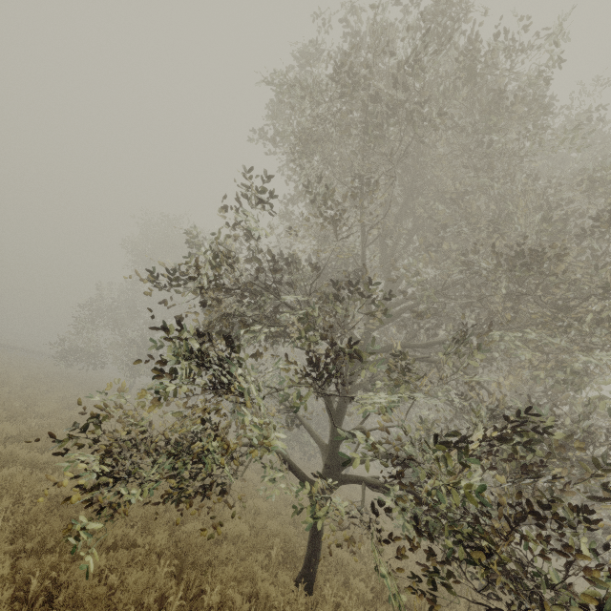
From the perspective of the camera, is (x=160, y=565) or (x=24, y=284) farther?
(x=24, y=284)

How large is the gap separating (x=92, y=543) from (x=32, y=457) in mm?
3985

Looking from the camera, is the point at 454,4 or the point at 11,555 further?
the point at 454,4

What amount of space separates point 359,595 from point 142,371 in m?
20.7

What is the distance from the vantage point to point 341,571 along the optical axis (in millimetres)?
7707

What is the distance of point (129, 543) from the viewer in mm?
6391

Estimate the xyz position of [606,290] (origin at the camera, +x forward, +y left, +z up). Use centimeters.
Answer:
(509, -502, 25)

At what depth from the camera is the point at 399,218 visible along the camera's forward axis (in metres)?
9.07

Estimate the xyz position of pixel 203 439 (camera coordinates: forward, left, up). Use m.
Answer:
(4.48, 1.49, -1.97)

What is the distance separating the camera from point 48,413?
1320cm

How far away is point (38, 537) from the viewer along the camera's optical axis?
528 centimetres

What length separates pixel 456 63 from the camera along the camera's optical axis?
20.2 ft

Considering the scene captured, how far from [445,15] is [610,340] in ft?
22.7

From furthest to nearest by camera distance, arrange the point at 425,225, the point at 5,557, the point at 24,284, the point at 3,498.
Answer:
the point at 24,284 > the point at 425,225 > the point at 3,498 > the point at 5,557

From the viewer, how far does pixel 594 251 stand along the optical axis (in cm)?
599

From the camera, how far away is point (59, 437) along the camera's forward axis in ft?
34.6

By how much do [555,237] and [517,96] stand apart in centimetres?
305

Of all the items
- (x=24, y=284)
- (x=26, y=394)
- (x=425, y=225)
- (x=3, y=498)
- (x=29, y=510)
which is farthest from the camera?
(x=24, y=284)

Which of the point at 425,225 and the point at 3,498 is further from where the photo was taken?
the point at 425,225

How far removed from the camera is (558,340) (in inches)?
215

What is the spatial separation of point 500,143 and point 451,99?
5.67ft

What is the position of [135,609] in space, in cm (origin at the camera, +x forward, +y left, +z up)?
(488, 272, -485)
